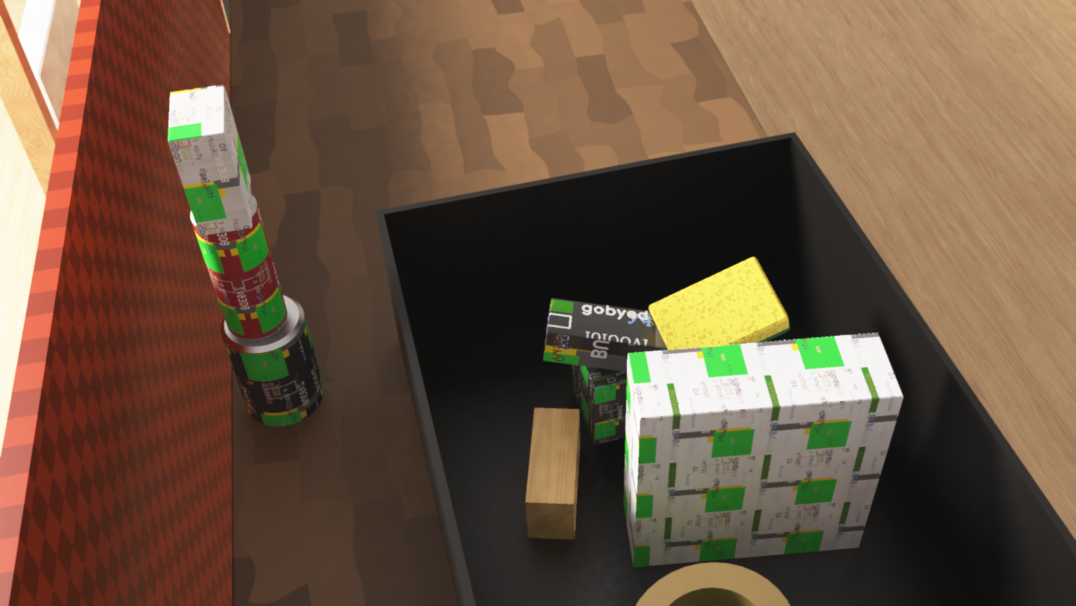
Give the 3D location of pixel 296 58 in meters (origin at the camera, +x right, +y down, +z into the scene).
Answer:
(-0.320, -0.324, 1.497)

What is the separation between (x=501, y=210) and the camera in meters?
1.036

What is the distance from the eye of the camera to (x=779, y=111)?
2.396m

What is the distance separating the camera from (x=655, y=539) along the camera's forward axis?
2.977 feet

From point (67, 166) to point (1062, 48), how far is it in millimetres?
2262

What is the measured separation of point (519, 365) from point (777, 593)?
0.410 metres

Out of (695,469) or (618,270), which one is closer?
(695,469)

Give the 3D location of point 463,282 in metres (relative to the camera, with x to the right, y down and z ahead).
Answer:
(-0.072, -0.020, 1.088)

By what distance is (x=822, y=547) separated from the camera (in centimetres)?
93.5

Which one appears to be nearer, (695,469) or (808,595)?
(695,469)

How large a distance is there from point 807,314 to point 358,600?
507 millimetres

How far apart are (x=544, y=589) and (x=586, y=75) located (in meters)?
0.740

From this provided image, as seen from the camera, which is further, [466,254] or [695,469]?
[466,254]

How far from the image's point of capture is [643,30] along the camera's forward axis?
151.3cm

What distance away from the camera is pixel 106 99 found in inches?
43.10

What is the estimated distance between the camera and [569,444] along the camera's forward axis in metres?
0.962

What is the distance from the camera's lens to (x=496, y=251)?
1.070 m
